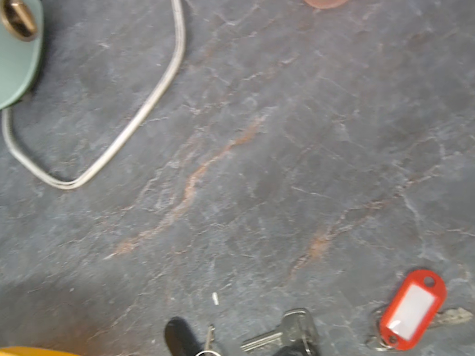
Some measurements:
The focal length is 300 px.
What's the camera depth reading for the red-tagged key at column 420, row 297? Round it.
Answer:
19 centimetres, roughly.
Figure out the length of the red-tagged key at column 420, row 297. Round it.
Answer:
Roughly 5 centimetres.
